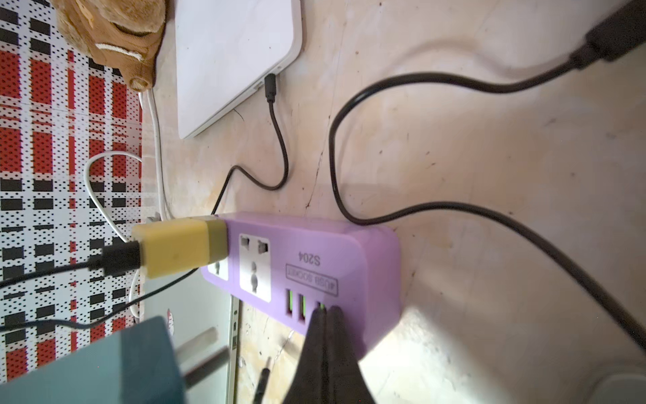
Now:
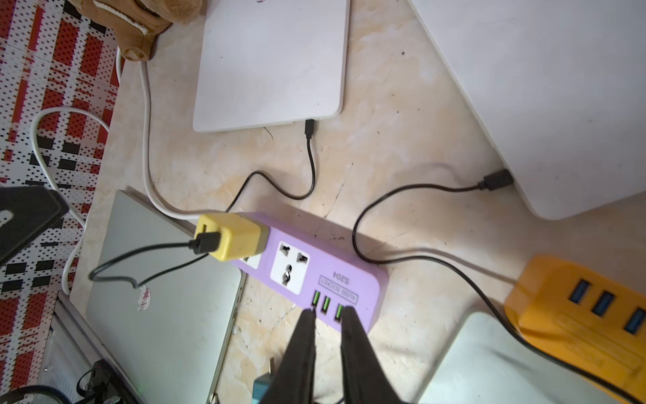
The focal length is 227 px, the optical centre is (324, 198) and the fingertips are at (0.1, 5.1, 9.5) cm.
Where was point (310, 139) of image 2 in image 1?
[274, 102]
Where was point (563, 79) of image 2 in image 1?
out of view
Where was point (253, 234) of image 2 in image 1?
[194, 234]
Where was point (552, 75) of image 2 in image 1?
out of view
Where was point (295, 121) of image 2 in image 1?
[257, 84]
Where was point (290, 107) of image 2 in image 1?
[244, 67]
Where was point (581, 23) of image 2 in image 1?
out of view
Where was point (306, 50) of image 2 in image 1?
out of view
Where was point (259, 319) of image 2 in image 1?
[259, 351]
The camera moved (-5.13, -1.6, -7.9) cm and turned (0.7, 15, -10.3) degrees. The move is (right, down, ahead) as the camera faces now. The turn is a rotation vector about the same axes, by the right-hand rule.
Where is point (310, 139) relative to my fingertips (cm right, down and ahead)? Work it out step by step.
Same point in image 1: (274, 102)
Lens distortion: small
Without the rotation = (274, 102) rotated by (-0.7, -15, 10.3) degrees = (227, 83)
Parallax in x = 227 - 310 = -83 px
Pixels from centre = 227 - 324 = -97 px
Depth = (focal length * move right - pixels from centre * move ahead) / parallax = (227 * (-5.13) - (-97) * (-7.9)) / (-83) = (-1164.51 - 766.3) / (-83) = -1930.81 / (-83) = 23.3 cm
Right of the camera ~ -1.4 cm
Down from the camera ~ -5.7 cm
From the fingertips = (right, down, depth) - fingertips = (-1.4, -5.7, 23.3) - (0.1, 5.1, 9.5) = (-1.5, -10.8, 13.8) cm
Would closing now pinch that exact spot? no
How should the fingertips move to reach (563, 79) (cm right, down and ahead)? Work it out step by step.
Same point in image 1: out of view, so can't triangulate
Estimated depth ~ 14.4 cm
Right of the camera ~ 15.3 cm
Down from the camera ~ -7.1 cm
From the fingertips = (right, down, depth) - fingertips = (15.3, -7.1, 14.4) - (0.1, 5.1, 9.5) = (15.2, -12.2, 4.9) cm
Would closing now pinch that exact spot? no
